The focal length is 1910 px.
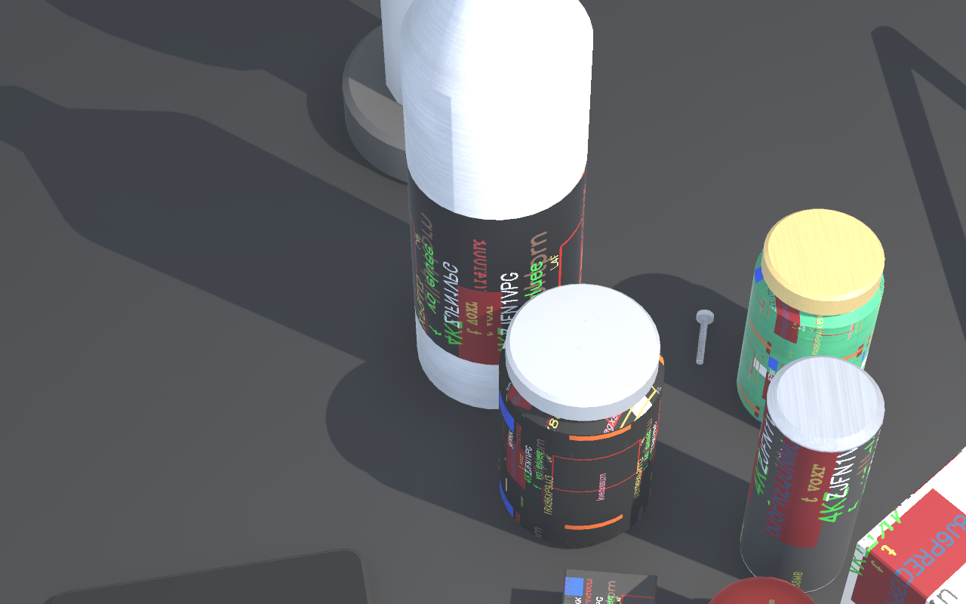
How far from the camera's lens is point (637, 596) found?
2.983 ft

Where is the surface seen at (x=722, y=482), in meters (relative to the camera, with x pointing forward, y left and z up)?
(0.993, -0.124, -0.093)

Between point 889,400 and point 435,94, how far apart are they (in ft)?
1.082

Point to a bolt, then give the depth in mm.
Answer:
[704, 322], 1050 mm

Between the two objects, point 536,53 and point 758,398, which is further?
point 758,398

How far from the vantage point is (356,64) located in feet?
3.726

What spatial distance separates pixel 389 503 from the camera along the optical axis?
0.987m

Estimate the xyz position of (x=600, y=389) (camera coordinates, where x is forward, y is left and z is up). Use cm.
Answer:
(87.7, -5.4, -4.0)

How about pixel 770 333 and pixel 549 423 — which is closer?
pixel 549 423

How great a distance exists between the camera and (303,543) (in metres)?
0.973

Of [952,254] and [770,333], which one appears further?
[952,254]

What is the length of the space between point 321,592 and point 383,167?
28.3cm

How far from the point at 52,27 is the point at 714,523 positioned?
53.5cm

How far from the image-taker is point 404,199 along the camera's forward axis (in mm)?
1116

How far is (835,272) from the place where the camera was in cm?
92.8

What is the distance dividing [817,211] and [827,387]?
0.120 meters

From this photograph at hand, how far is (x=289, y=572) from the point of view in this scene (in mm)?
953

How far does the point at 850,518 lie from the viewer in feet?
2.980
